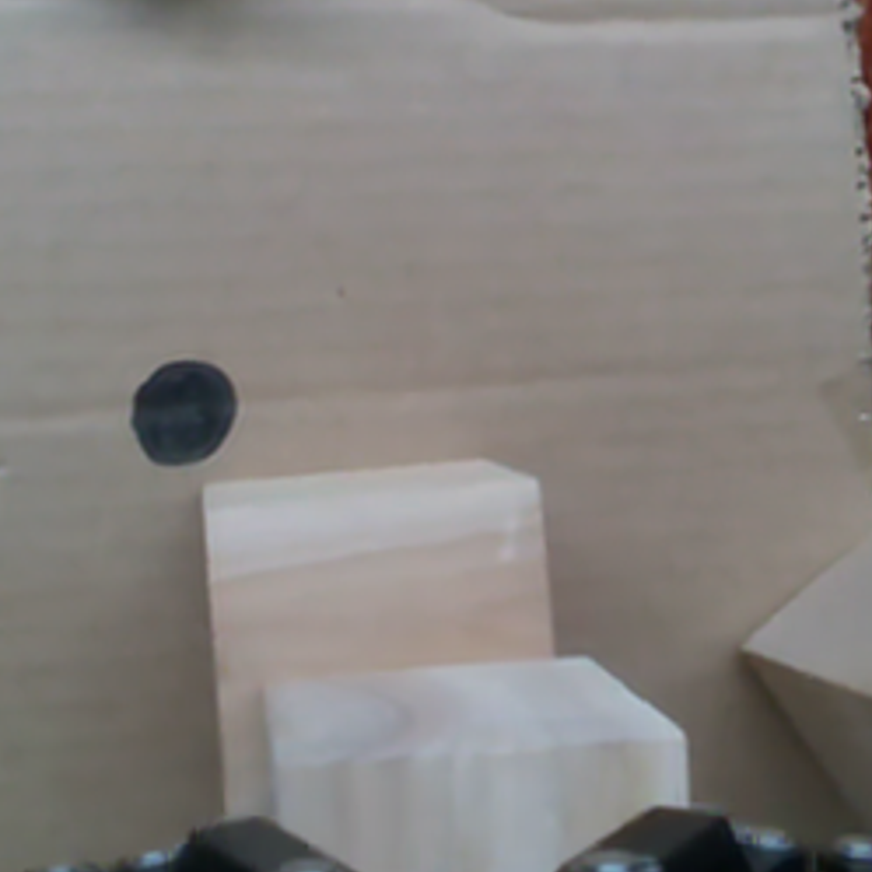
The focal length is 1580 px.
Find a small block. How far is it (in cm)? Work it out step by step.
Position in the image: (464, 772)
Edges: (279, 791), (684, 765)
Size in pixels = √((684 − 279)² + (791 − 765)²) = 406 px
True size ≈ 5.8 cm
Depth = focal length × true size / size in pixels = 1580 × 5.8 / 406 = 22.6 cm
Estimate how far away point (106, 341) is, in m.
0.329
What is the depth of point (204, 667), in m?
0.334
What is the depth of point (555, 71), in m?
0.346
